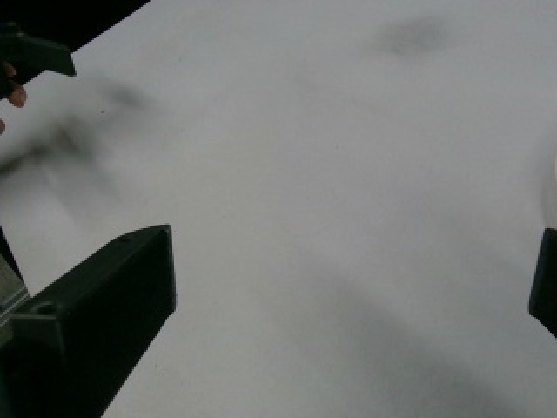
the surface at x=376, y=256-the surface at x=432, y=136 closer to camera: surface at x=376, y=256
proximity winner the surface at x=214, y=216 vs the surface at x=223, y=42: surface at x=214, y=216
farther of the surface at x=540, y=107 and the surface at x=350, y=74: surface at x=350, y=74
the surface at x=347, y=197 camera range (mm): 232
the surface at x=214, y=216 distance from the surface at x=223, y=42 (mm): 230
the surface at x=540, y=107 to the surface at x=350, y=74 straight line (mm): 140
